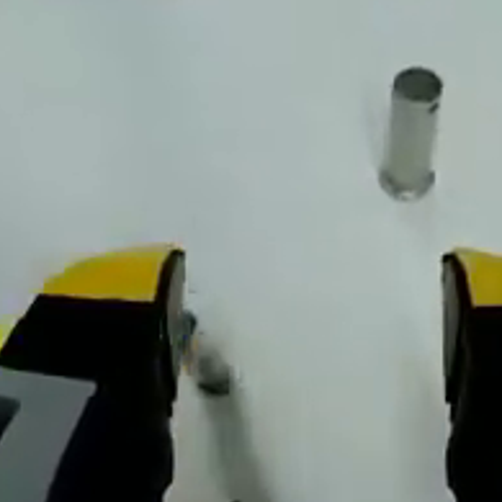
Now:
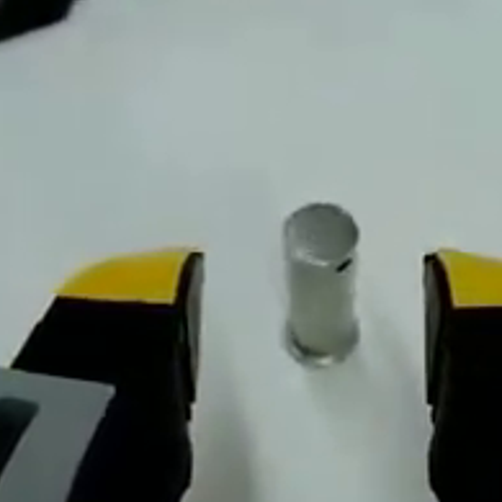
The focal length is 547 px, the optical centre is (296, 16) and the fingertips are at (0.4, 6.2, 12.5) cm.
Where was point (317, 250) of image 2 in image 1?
[413, 95]
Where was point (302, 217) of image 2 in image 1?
[400, 80]
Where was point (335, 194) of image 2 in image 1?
[422, 63]
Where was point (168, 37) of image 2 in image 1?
out of view
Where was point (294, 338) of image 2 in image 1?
[388, 176]
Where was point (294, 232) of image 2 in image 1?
[395, 89]
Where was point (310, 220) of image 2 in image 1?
[406, 79]
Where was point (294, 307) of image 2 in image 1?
[390, 150]
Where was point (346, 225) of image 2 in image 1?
[432, 80]
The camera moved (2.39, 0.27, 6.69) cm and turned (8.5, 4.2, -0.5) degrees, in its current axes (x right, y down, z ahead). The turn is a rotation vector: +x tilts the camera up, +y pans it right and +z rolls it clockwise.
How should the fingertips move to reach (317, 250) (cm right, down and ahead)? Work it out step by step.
In image 1: (413, 95)
Lens distortion: too large to triangulate
Depth ≈ 12.6 cm
Right of the camera ≈ 0.5 cm
Down from the camera ≈ 5.8 cm
From the fingertips = (right, down, depth) - fingertips = (0.5, 5.8, 12.6) - (0.4, 6.2, 12.5) = (0.1, -0.4, 0.1) cm
If I closed now, would that point be between the fingertips? yes
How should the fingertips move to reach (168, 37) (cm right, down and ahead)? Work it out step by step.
In image 1: out of view, so can't triangulate
Depth ≈ 33.0 cm
Right of the camera = (x - centre x) · depth / focal length = (168 - 296) · 33.0 / 547 = -7.7 cm
Down from the camera = (y - centre y) · depth / focal length = (37 - 16) · 33.0 / 547 = 1.3 cm
From the fingertips = (right, down, depth) - fingertips = (-7.7, 1.3, 33.0) - (0.4, 6.2, 12.5) = (-8.1, -4.9, 20.5) cm
If I closed now, would that point be between the fingertips? no
